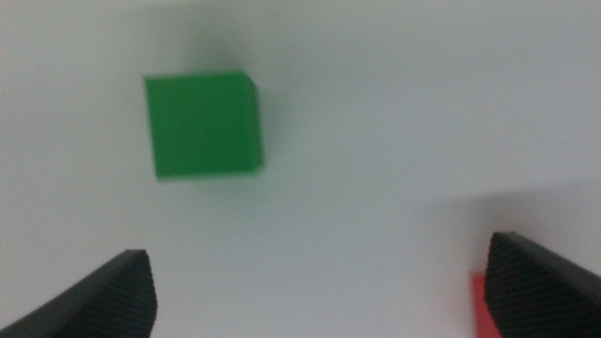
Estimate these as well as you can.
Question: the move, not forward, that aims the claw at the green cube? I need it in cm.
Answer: Left: 5.0 cm / up: 2.9 cm.

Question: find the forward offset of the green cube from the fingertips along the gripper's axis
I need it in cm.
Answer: ~9.8 cm.

